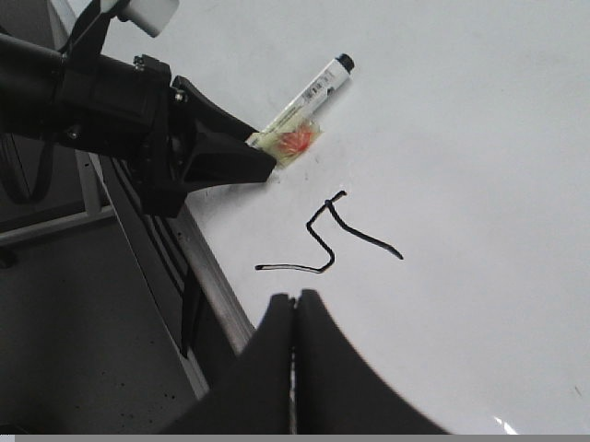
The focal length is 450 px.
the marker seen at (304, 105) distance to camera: 0.33 m
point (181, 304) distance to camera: 0.36 m
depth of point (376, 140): 0.31 m
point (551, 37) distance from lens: 0.27 m
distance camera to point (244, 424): 0.06 m
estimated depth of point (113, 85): 0.26 m
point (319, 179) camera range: 0.32 m
